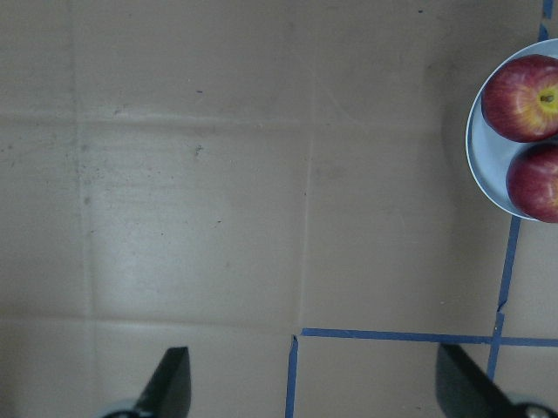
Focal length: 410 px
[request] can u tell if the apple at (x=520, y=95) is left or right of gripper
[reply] right
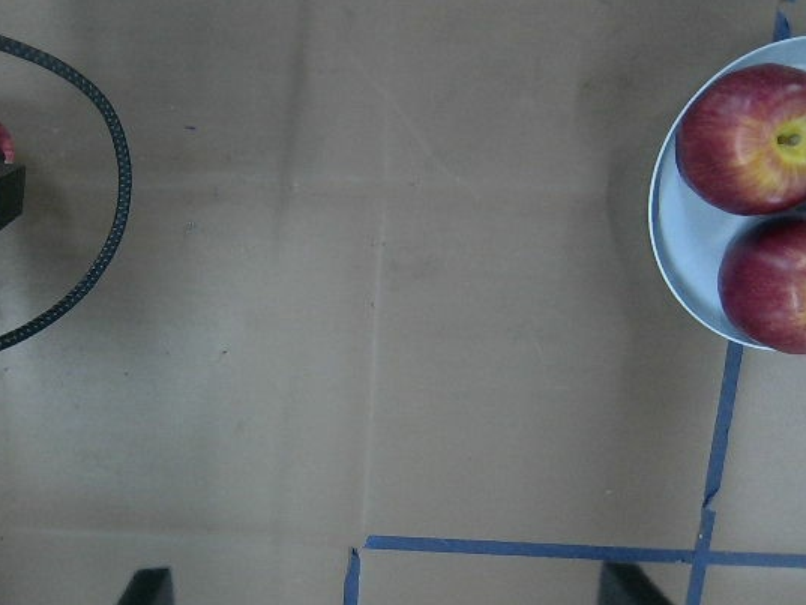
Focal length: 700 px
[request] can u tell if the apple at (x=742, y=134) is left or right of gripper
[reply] right
